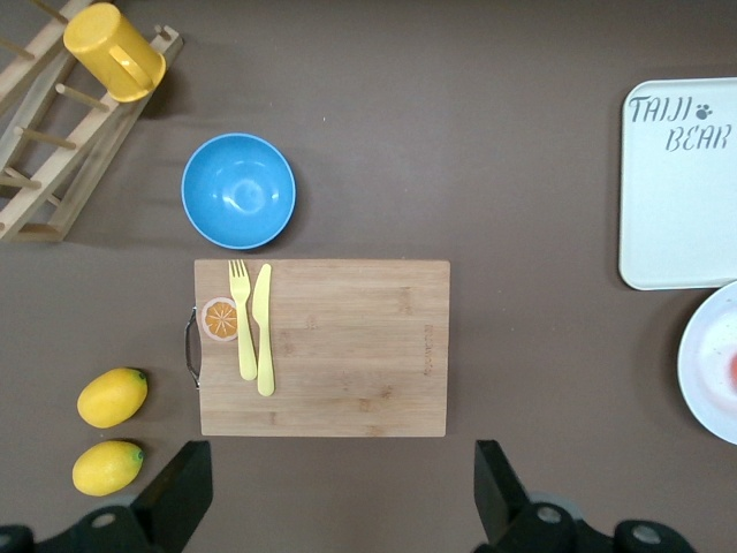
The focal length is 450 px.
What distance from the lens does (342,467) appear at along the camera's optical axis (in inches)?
24.08

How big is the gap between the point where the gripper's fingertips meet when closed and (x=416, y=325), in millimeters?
421

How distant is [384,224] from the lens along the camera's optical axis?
0.580m

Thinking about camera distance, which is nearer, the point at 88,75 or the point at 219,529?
the point at 88,75

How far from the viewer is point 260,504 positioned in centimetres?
61.6

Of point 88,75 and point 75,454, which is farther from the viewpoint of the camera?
point 75,454

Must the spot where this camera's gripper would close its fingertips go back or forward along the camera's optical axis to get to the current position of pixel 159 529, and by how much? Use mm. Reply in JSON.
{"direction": "back", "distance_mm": 50}

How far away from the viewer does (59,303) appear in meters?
0.587

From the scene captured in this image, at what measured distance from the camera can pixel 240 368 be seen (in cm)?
57.9

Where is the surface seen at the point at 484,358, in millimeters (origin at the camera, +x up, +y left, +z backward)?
(-104, -150, -599)

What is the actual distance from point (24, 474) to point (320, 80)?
664 millimetres

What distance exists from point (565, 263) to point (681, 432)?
291 mm

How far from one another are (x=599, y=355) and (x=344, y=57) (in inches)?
20.23

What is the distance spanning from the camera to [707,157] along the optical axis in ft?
1.873

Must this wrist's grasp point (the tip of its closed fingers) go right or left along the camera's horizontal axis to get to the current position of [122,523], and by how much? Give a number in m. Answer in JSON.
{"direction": "left", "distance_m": 0.048}

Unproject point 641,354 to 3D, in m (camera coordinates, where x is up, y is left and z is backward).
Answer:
(-0.099, -0.366, -0.601)

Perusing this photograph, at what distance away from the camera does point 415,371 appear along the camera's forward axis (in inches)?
23.08

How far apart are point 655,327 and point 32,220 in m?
0.832

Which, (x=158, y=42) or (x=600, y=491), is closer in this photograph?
(x=158, y=42)

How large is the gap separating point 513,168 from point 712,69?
278 millimetres

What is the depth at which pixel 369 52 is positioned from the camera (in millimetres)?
557

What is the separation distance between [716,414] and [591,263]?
0.870ft

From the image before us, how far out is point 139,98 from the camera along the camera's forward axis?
19.55 inches

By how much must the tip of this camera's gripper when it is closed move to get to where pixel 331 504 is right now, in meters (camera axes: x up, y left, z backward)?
(-0.247, 0.047, -0.452)

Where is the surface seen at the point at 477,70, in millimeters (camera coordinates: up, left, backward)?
(266, -133, -560)
